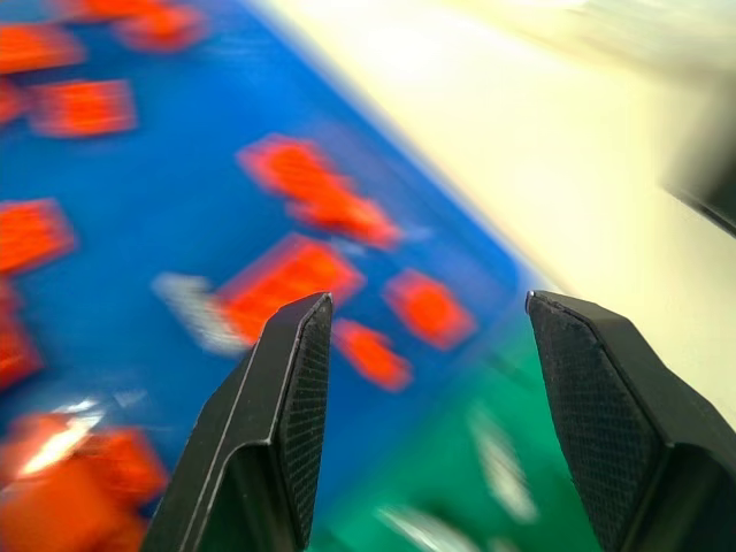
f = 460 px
**Question:** Depth reading at the surface at (455, 232)?
A. 51 millimetres
B. 243 millimetres
C. 111 millimetres
D. 23 millimetres
**Answer:** B

**Question:** Which is the more faraway one, the surface at (636, 507) or the surface at (22, 274)?
A. the surface at (636, 507)
B. the surface at (22, 274)
**Answer:** B

**Question:** What's the depth to the surface at (329, 181)?
A. 494 millimetres
B. 64 millimetres
C. 127 millimetres
D. 250 millimetres
**Answer:** D

**Question:** I'm checking: the surface at (600, 399) further than 50 millimetres from the camera?
A. No
B. Yes
**Answer:** B

**Question:** The surface at (636, 507) and the surface at (22, 274): distance?
A. 247 millimetres
B. 535 millimetres
C. 363 millimetres
**Answer:** A

**Question:** How far are the surface at (282, 339) and the surface at (600, 399) from each other?
A. 97 millimetres
B. 52 millimetres
C. 184 millimetres
**Answer:** B

**Question:** What's the range from the camera to the surface at (282, 339)?
A. 35 millimetres
B. 16 millimetres
C. 75 millimetres
D. 8 millimetres
**Answer:** C

